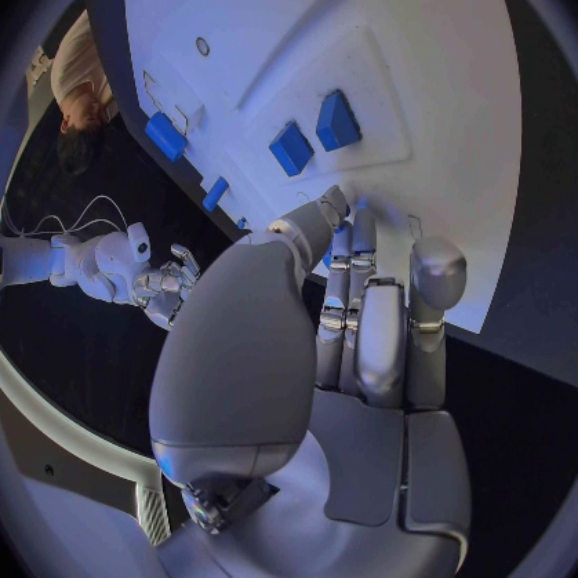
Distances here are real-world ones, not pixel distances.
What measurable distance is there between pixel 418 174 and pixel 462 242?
0.047m

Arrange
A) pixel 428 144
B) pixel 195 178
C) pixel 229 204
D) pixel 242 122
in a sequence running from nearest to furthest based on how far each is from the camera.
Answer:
1. pixel 428 144
2. pixel 242 122
3. pixel 229 204
4. pixel 195 178

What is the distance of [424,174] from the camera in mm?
73

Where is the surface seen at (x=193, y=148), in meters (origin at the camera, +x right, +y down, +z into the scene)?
(-0.140, -0.159, 0.219)

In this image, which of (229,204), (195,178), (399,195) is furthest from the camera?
(195,178)

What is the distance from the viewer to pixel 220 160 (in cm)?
18.7

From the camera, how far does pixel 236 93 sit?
3.77 inches

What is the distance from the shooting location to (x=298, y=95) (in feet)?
0.253

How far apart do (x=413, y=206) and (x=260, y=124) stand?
0.112 m

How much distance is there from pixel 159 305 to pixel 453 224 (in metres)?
0.423

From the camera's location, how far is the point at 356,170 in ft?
0.336

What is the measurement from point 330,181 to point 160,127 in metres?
0.234

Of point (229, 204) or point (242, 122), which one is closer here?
point (242, 122)

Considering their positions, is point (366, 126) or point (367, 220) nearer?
point (366, 126)

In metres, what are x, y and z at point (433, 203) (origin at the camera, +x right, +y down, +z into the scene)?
(0.081, -0.038, 0.080)

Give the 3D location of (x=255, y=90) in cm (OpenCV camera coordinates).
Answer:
(-2.4, -10.4, 9.4)

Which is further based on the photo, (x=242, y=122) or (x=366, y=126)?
(x=242, y=122)

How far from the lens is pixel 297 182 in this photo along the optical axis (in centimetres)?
15.1

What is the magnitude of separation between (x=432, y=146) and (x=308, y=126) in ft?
0.219

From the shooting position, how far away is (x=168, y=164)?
398 mm

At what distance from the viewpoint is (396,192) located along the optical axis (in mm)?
94

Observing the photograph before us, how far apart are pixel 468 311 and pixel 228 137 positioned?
0.875ft

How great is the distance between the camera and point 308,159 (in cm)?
10.4
